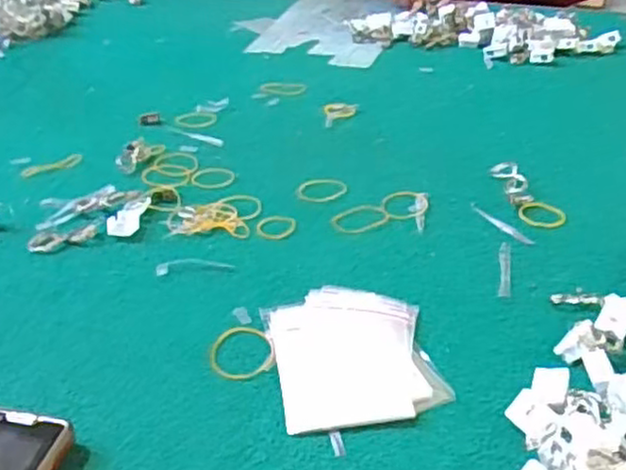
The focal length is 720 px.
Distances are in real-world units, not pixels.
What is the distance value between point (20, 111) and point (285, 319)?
1.468 feet

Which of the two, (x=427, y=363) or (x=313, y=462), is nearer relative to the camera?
(x=313, y=462)

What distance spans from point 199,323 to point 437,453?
18.1 centimetres

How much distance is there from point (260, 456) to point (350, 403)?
2.38 inches

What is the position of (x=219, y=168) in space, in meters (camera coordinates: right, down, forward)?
(-0.086, -0.061, 0.661)

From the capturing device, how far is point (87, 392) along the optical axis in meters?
0.431

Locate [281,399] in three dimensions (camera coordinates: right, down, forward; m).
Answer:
(-0.019, 0.097, 0.422)

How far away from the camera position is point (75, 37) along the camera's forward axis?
3.192 feet

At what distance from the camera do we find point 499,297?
502mm

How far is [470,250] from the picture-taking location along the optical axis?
1.800 ft

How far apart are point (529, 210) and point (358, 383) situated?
0.840 ft

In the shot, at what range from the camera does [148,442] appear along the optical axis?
15.66 inches

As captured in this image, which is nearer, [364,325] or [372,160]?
[364,325]

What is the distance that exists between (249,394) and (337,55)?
1.963 ft

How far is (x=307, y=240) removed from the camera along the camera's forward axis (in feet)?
1.850

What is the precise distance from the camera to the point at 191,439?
39.9cm

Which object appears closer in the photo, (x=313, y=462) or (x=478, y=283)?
(x=313, y=462)

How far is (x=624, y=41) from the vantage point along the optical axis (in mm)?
961

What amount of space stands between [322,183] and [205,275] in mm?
153

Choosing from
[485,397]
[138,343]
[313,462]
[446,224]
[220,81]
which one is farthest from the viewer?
[220,81]

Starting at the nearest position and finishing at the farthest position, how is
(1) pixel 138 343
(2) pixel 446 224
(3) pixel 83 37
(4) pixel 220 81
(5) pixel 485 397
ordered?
1. (5) pixel 485 397
2. (1) pixel 138 343
3. (2) pixel 446 224
4. (4) pixel 220 81
5. (3) pixel 83 37

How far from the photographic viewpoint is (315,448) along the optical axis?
39.2 centimetres

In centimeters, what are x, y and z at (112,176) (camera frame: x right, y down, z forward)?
(-18.3, -5.3, 65.7)
